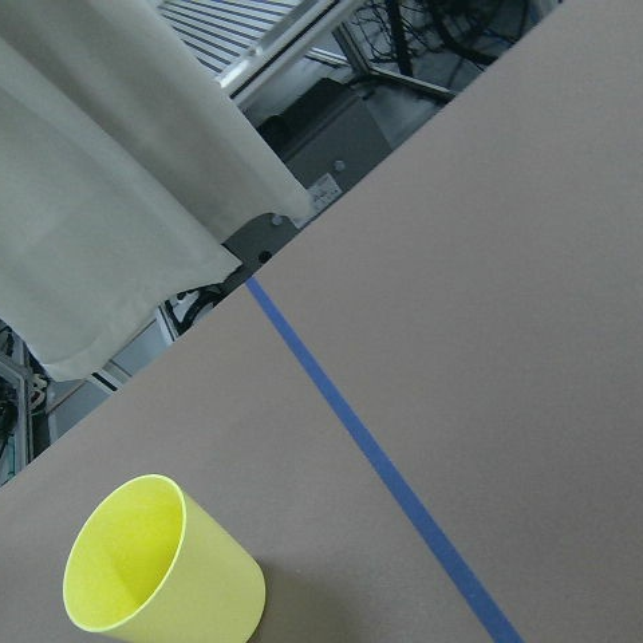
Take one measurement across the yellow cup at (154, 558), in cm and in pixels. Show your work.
Actual span ≈ 9.4 cm
Endpoints: (68, 558), (251, 558)
Span in pixels = 251 − 68 = 183 px
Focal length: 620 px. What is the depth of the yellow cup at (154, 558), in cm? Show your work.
Distance = focal length × actual span ÷ span in pixels = 620 × 9.4 ÷ 183 = 31.8 cm
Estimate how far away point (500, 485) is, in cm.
30.3
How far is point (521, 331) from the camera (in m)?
0.347
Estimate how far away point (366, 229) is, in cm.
47.9
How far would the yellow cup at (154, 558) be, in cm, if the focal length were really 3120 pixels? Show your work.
Distance = focal length × actual span ÷ span in pixels = 3120 × 9.4 ÷ 183 = 160.3 cm
